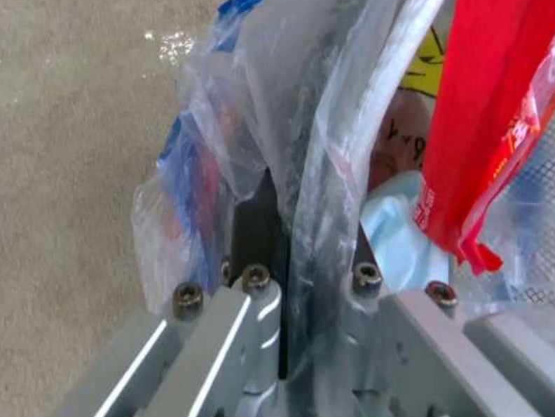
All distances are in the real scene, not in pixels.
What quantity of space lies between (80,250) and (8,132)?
0.396ft

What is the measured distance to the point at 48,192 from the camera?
0.36 m

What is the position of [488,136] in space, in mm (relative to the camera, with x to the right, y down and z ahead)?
(77, -20, 130)

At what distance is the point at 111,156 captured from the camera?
0.39 metres

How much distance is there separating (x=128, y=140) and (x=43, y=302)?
0.16 meters

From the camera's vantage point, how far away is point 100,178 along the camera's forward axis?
38.6 centimetres

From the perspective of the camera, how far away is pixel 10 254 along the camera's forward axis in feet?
1.15

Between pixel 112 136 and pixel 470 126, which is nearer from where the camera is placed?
pixel 470 126

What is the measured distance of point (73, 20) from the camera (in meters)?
0.38

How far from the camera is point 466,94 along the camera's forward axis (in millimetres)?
127

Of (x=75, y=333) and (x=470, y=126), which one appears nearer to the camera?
(x=470, y=126)

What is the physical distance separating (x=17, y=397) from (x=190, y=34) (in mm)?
367

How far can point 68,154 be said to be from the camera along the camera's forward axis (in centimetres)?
37.2

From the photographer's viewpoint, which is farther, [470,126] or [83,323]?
[83,323]

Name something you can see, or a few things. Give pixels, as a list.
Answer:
- clear bag [258, 85]

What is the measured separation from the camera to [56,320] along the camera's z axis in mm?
367

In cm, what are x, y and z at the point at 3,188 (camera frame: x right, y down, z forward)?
(-29.3, -1.6, 34.6)

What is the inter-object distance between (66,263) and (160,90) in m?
0.19
